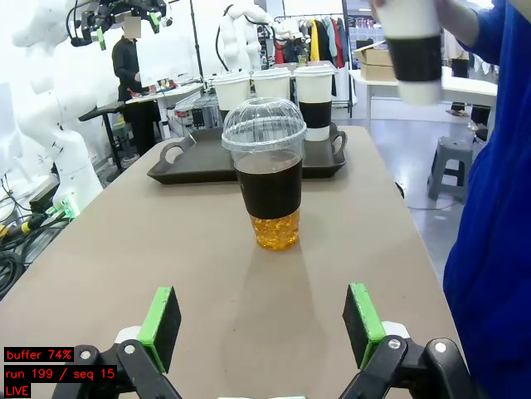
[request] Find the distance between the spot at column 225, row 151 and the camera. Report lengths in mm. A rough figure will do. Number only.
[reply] 685
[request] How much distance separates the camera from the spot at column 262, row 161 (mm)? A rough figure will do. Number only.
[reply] 295
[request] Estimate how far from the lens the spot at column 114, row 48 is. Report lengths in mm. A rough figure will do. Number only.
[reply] 2339
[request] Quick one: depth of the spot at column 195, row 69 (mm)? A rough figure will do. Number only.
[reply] 2401
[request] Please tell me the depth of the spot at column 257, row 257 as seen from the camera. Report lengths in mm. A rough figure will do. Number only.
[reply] 364
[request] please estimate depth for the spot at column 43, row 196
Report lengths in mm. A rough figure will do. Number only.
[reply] 848
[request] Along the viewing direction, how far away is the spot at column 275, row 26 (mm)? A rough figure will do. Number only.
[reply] 1981
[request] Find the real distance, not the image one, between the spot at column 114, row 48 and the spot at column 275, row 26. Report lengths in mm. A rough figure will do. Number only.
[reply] 1567
